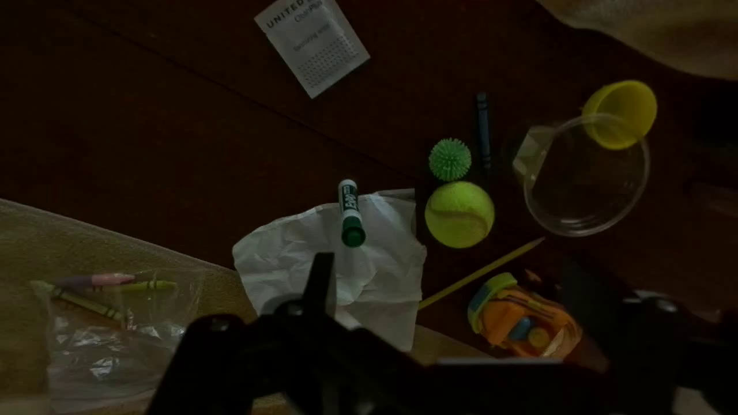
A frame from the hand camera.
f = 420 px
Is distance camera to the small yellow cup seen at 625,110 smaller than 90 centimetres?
yep
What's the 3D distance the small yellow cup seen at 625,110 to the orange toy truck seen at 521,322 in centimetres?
22.7
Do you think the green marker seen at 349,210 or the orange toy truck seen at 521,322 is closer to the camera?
green marker
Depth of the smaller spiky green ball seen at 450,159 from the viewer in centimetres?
39.0
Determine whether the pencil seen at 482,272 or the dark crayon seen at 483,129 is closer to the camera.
dark crayon
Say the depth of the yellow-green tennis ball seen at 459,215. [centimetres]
37.7
